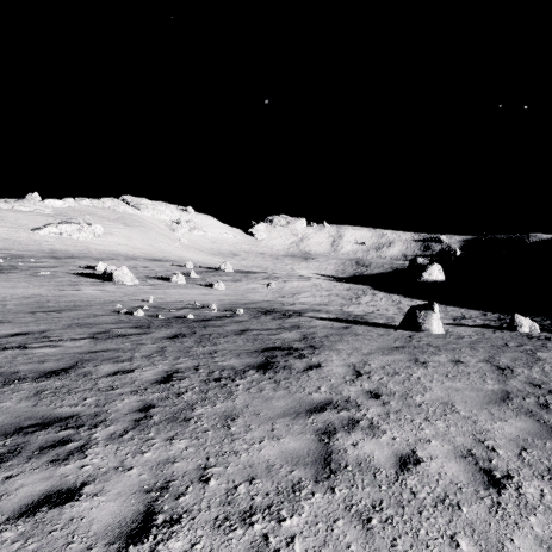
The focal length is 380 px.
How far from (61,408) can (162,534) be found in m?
3.53

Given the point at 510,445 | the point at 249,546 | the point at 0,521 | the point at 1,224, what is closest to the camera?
the point at 249,546

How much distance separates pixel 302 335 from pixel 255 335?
159 cm

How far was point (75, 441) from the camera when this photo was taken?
210 inches

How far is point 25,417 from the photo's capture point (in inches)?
236

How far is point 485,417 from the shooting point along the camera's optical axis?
6.50 meters

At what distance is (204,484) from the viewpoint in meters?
4.43

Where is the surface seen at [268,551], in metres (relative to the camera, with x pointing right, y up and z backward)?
(-0.04, -2.48, -3.49)

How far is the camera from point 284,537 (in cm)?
366

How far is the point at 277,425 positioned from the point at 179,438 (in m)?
1.43

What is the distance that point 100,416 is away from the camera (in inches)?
240

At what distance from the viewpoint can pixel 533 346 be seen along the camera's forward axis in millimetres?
12722

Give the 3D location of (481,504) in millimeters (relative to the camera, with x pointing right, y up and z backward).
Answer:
(2352, -2620, -4159)

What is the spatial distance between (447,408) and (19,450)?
660cm

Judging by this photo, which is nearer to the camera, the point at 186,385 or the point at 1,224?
the point at 186,385

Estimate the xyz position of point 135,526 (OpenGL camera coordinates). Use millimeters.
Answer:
(-1291, -2357, -3786)

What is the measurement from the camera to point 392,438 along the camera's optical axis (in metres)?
5.66

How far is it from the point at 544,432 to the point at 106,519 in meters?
6.45

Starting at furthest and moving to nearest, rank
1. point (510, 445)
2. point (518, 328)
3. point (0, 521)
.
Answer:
point (518, 328)
point (510, 445)
point (0, 521)

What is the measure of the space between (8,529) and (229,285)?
30408 mm

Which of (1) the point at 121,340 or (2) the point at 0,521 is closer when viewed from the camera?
(2) the point at 0,521

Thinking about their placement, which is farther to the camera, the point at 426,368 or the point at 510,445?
the point at 426,368

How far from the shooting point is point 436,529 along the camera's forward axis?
3765 millimetres
